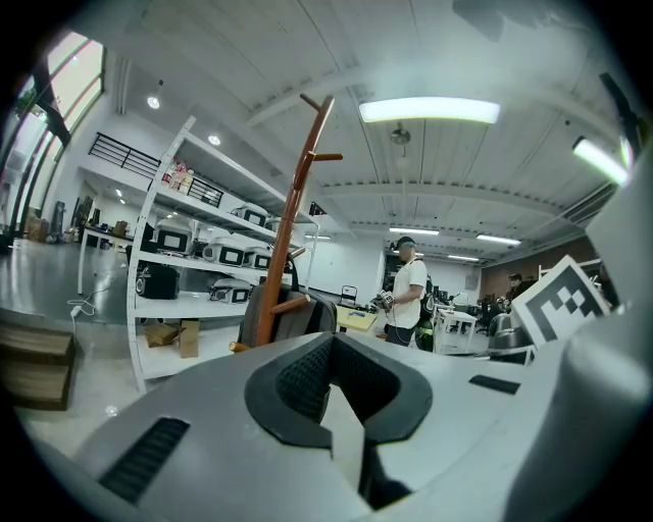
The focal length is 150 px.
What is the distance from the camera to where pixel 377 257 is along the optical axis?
4.99 meters

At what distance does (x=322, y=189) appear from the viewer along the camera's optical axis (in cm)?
313.3

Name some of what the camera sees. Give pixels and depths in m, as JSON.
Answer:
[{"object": "coat rack", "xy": [297, 203], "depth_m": 0.331}]

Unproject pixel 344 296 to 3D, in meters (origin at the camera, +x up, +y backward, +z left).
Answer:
(-1.213, -4.984, -0.487)

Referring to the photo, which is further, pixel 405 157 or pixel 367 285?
pixel 367 285

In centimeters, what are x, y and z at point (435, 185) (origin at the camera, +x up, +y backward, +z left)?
(127.4, -216.9, -179.6)

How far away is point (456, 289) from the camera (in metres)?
4.58

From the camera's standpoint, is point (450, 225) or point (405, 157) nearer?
point (405, 157)

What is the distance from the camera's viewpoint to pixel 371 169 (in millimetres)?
2300

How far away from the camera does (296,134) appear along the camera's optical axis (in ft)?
5.89

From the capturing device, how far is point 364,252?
5.27 m

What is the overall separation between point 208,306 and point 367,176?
2.94m

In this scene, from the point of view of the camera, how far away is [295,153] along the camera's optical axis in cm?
222.2

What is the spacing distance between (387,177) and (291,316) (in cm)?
283.1

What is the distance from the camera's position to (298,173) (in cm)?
31.1

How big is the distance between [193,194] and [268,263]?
637.3 cm

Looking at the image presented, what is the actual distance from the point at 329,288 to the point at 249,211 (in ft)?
15.15

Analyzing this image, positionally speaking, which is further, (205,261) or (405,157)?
(405,157)
